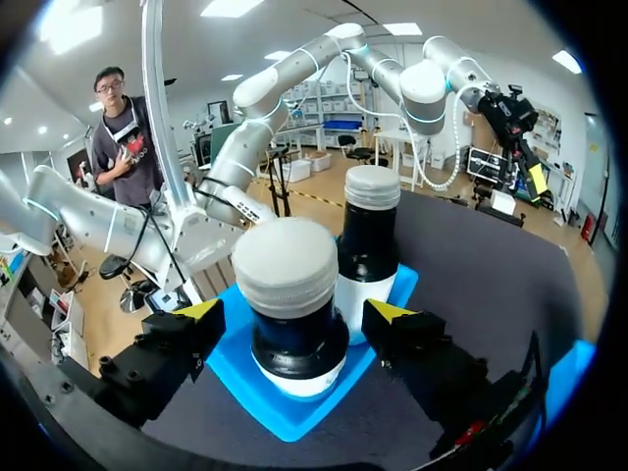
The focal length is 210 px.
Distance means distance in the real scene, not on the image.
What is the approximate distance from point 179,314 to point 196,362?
0.023 m

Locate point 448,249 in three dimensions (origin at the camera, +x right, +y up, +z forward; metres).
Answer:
(0.296, -0.041, 0.344)

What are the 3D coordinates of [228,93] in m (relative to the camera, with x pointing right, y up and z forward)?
(-2.221, 4.061, 4.937)

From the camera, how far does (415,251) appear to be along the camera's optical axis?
356 millimetres

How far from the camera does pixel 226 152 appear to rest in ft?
1.633

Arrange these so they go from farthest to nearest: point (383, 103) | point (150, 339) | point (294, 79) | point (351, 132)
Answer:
point (351, 132) → point (383, 103) → point (294, 79) → point (150, 339)

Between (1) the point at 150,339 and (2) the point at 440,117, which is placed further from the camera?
(2) the point at 440,117

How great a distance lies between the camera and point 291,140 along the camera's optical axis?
16.056ft

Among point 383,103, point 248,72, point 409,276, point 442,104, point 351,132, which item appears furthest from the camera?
point 248,72

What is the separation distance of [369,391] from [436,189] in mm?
2916

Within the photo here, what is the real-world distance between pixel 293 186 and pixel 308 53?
2328 millimetres

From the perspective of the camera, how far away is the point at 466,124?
8.736ft

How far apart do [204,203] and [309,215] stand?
163.0cm

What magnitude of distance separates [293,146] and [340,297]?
509.1 centimetres

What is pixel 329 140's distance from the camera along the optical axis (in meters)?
4.419

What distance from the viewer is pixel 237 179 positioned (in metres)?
0.505

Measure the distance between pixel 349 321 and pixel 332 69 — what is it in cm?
509.5

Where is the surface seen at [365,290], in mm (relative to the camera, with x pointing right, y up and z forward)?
(49, -48, 151)

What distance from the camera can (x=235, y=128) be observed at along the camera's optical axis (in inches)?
39.01

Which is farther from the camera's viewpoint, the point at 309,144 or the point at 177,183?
the point at 309,144

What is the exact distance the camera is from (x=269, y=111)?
50.7 cm

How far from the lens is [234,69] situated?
4.218 m

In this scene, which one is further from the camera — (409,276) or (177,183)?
(177,183)
